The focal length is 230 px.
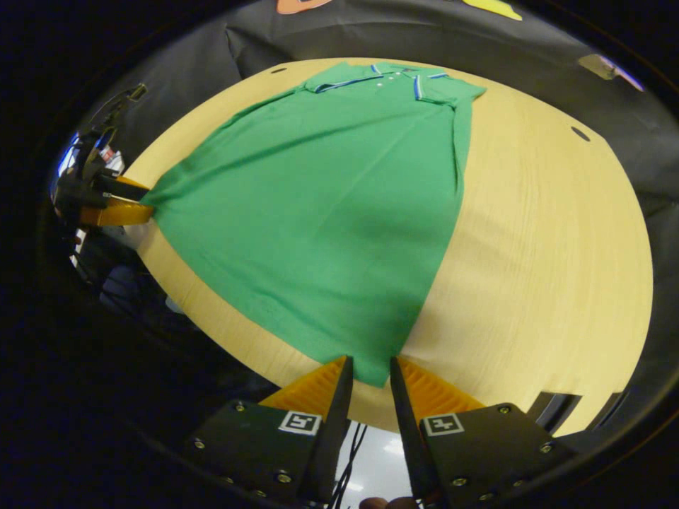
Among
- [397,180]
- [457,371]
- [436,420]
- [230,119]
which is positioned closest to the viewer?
[436,420]

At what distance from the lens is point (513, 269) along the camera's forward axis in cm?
13.8

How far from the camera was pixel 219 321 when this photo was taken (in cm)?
16.9

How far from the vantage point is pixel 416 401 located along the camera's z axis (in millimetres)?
81

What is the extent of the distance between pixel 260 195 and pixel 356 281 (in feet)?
0.44

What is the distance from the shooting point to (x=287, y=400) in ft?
0.28

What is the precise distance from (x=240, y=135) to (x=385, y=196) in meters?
0.25

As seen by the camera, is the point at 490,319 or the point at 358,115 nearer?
the point at 490,319

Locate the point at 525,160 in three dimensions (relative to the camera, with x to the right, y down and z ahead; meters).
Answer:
(0.214, -0.133, 0.180)

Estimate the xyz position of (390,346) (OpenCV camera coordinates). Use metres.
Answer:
(0.032, 0.069, 0.135)

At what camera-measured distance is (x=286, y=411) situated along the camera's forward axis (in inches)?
2.71

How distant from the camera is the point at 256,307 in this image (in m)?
0.17

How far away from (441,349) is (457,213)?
121mm

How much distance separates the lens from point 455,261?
150mm

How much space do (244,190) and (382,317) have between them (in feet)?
0.62

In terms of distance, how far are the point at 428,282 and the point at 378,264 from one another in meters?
0.04

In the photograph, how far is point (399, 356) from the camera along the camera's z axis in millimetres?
132

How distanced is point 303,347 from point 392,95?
0.39m

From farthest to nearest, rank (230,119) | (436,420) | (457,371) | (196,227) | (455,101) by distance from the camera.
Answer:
(230,119) > (455,101) > (196,227) > (457,371) > (436,420)

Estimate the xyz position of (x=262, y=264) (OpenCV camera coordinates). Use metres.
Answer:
(-0.063, 0.008, 0.175)

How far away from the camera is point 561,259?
130 mm

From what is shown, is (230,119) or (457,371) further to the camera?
(230,119)

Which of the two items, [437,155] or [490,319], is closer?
[490,319]
